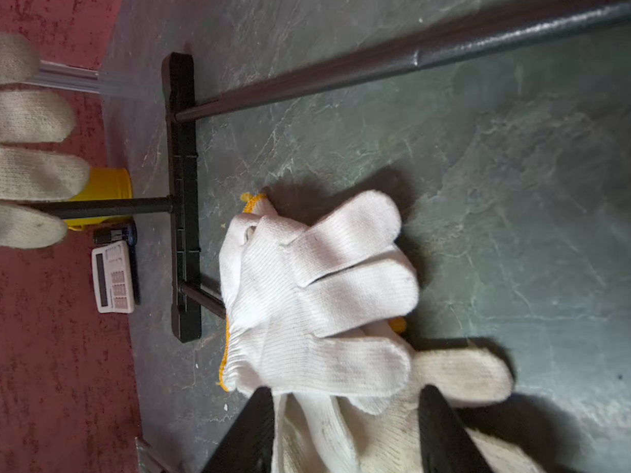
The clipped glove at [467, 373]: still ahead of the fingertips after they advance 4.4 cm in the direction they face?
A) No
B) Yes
B
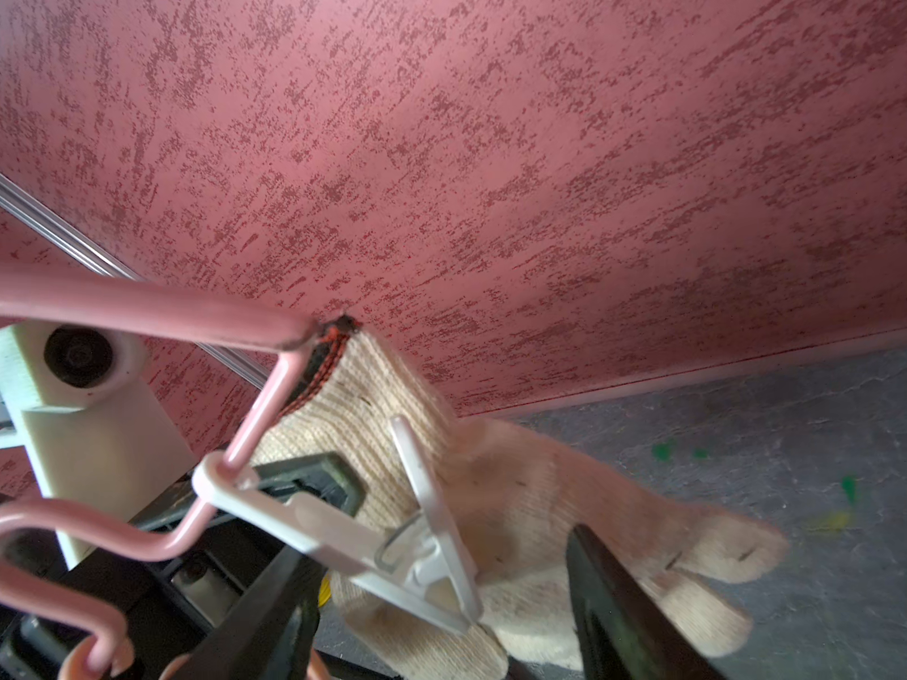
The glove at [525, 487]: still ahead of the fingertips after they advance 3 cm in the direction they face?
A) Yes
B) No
B
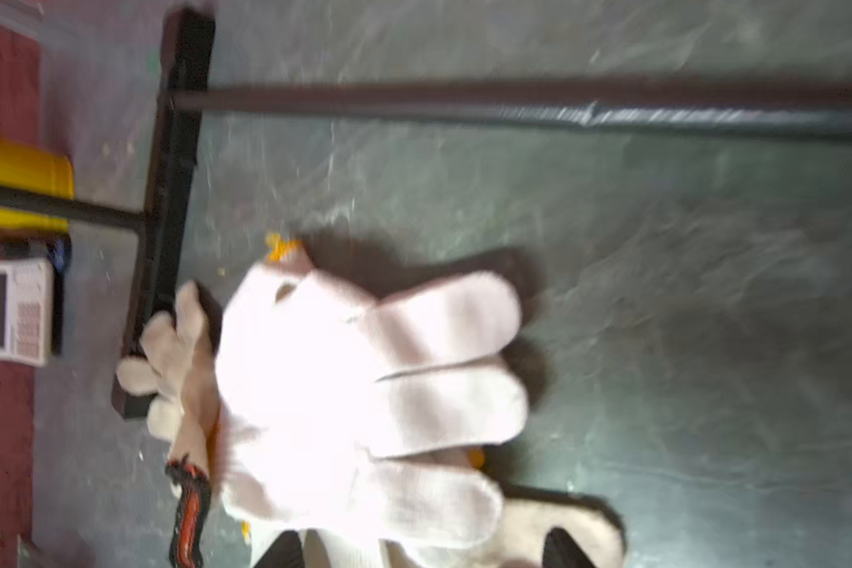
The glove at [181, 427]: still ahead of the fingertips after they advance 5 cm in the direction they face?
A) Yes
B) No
A
